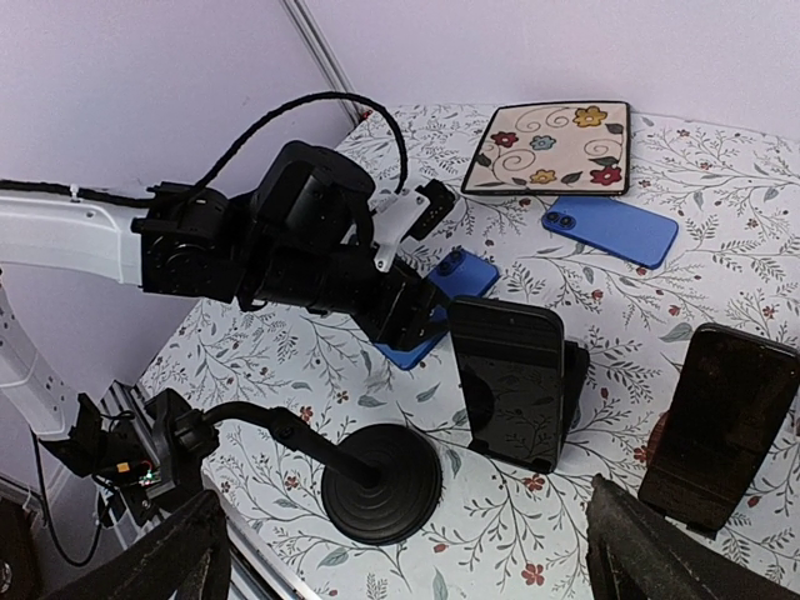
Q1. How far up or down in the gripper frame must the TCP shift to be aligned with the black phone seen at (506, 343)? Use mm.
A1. down: 37 mm

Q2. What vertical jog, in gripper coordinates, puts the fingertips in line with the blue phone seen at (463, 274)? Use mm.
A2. down: 84 mm

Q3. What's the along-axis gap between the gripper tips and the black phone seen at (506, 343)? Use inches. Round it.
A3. 6 in

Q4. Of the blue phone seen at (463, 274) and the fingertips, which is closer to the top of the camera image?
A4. the blue phone seen at (463, 274)

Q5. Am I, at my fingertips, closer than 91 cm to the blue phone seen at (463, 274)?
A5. yes

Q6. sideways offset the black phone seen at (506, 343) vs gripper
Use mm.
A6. right: 59 mm

